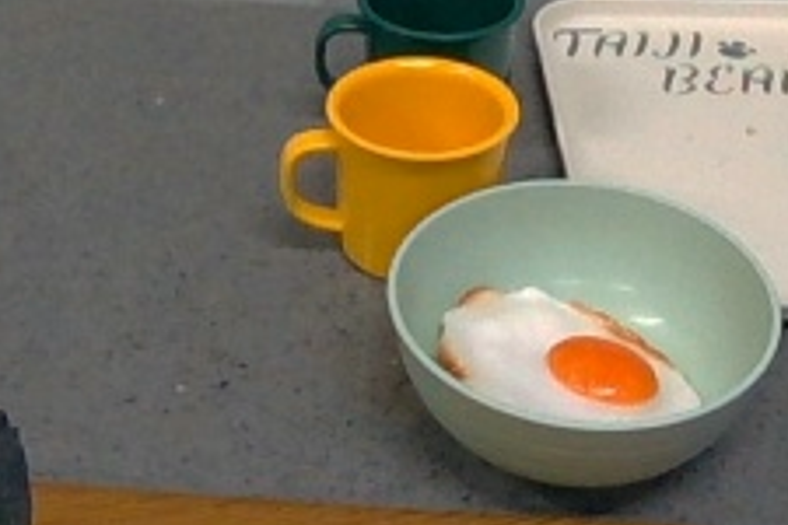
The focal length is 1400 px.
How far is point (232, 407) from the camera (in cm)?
50.9
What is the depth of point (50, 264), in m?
0.576
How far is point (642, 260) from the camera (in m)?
0.533
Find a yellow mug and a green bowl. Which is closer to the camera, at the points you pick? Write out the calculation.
Yellow mug: at (422, 127), depth ≈ 58.8 cm
Green bowl: at (632, 257), depth ≈ 53.5 cm
Depths: 53.5 < 58.8
Closer: green bowl
